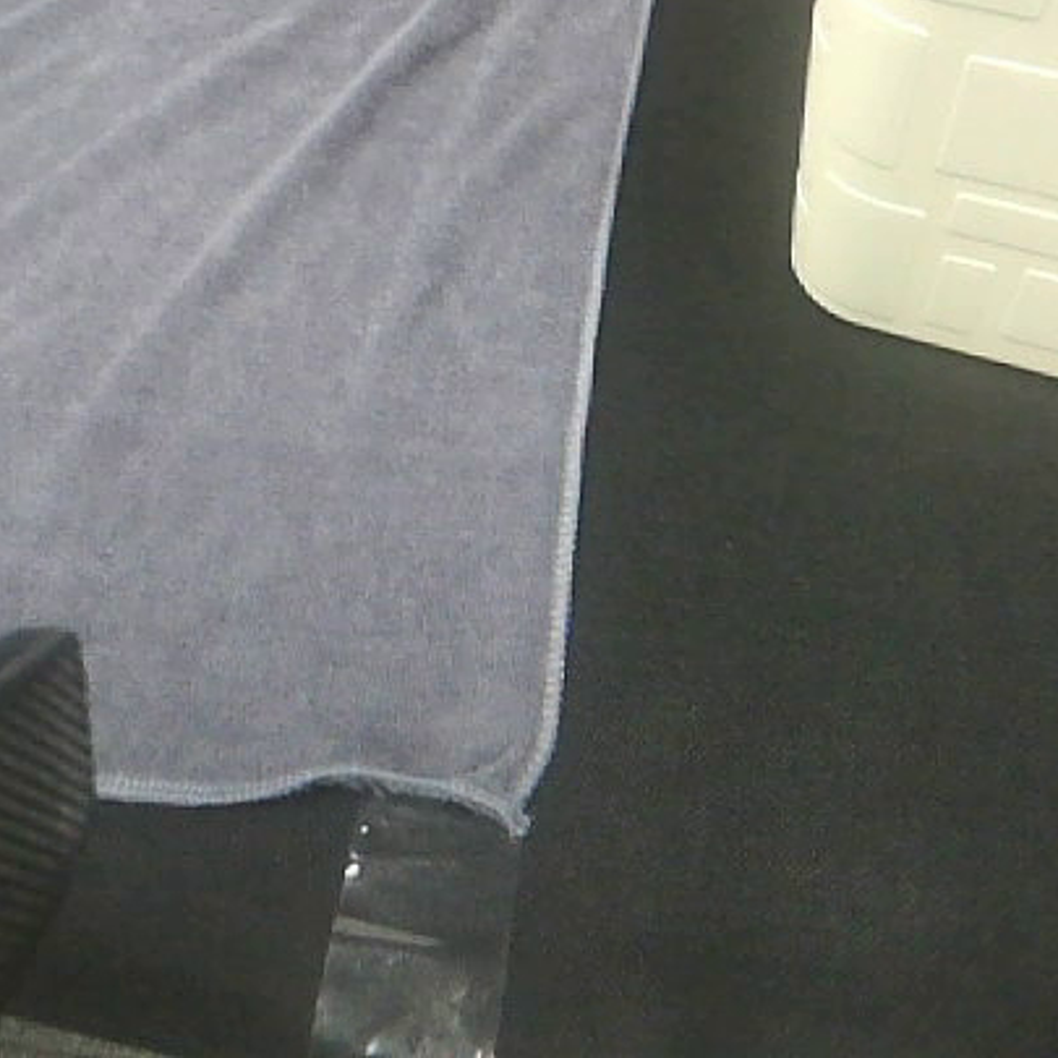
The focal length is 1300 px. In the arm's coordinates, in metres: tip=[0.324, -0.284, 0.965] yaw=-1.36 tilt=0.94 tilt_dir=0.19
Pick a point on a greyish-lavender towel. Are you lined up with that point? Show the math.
Greyish-lavender towel: pixel (176, 267)
Spot straight below the gripper: (538, 1040)
Gap right in the image ≈ -0.127 m
Gap up in the image ≈ 0.246 m
Image right, in the arm's axes = (cos(yaw), sin(yaw)) = (cos(-1.36), sin(-1.36)) = (0.209, -0.978)
Image up, in the arm's axes = (-sin(yaw), cos(yaw)) = (0.978, 0.209)
Move = gap right · image right + gap up · image up = -0.127 · (0.209, -0.978) + 0.246 · (0.978, 0.209) = (0.214, 0.176) m
Target = tip + move = (0.324, -0.284) + (0.214, 0.176) = (0.538, -0.108) m
Distance to move = √(0.214² + 0.176²) = 0.277 m
Lined up (within 0.02 m)? 0.277 ≥ 0.02, so no
